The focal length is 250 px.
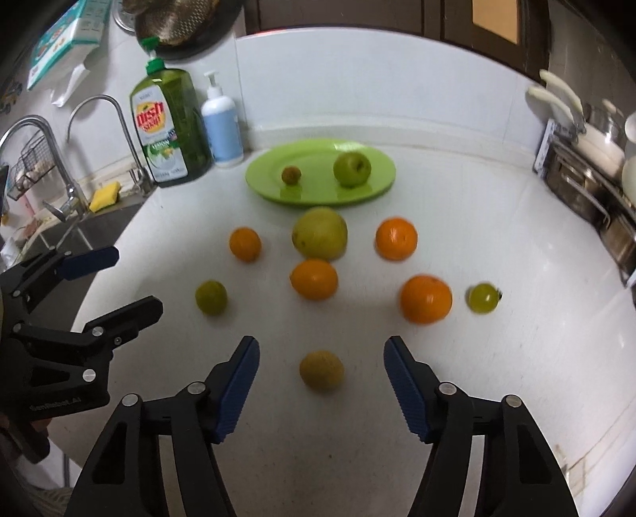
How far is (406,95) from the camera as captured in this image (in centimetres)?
36.9

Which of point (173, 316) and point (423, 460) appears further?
point (173, 316)

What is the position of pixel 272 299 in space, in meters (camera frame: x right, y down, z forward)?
(-0.043, 0.023, 0.211)

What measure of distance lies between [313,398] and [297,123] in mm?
469

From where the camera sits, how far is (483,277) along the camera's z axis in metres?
0.218

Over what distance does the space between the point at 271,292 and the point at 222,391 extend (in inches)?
5.79

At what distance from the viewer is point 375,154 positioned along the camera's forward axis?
0.366 meters

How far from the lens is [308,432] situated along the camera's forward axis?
0.457 feet

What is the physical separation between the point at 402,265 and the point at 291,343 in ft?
0.424

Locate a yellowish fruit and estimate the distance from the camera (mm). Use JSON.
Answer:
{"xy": [322, 371], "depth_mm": 147}

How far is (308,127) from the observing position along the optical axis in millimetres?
420

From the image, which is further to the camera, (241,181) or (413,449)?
(241,181)

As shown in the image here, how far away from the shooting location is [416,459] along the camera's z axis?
0.395 feet

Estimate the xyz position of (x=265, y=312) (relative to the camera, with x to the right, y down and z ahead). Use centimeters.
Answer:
(-4.7, 3.3, 20.3)

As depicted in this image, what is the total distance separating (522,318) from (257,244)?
0.277 metres

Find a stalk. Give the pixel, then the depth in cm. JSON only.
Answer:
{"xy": [500, 296], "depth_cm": 17.8}

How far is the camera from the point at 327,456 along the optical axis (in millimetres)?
128

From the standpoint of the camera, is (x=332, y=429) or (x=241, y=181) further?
(x=241, y=181)

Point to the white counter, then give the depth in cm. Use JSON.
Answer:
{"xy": [477, 191], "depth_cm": 33.2}

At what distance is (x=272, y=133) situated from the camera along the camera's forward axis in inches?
16.76
